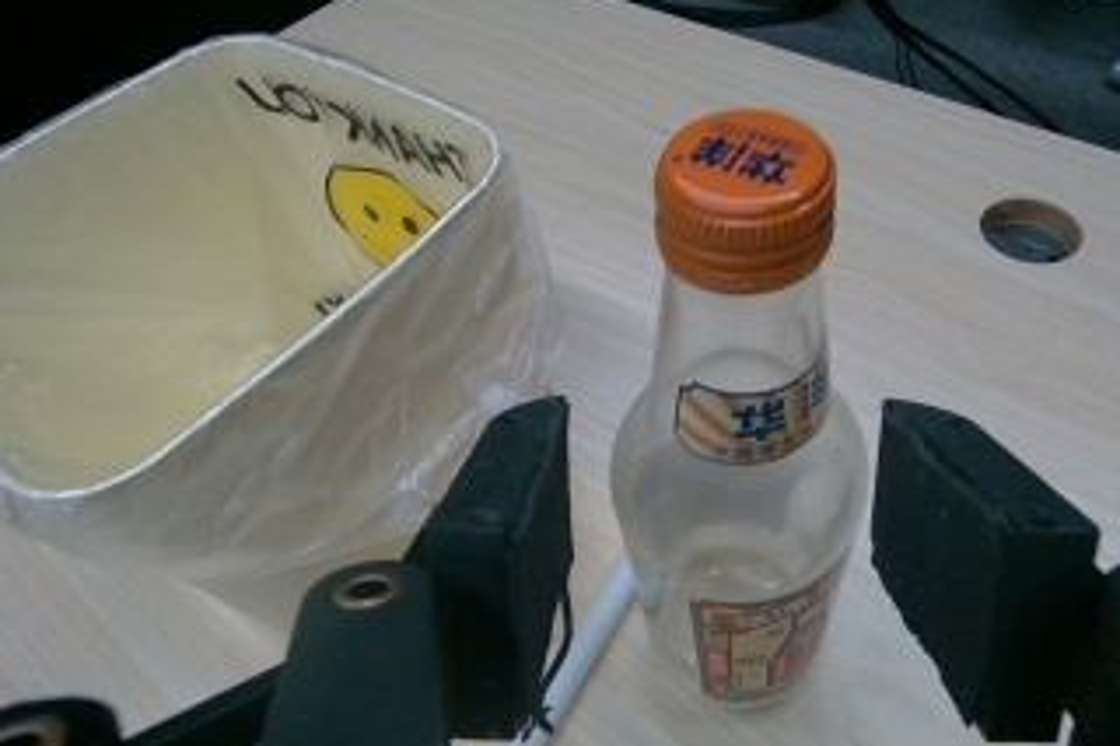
Operator: Would a small pan to the right move the bottle at pixel (x=736, y=450) closer to the edge of the picture?
a) no
b) yes
Robot: a) no
Operator: If the photo is rotated 90 degrees clockwise, which ends up farther left: the orange cap at pixel (x=743, y=180) or the bottle at pixel (x=736, y=450)?
a) the orange cap
b) the bottle
Robot: b) the bottle
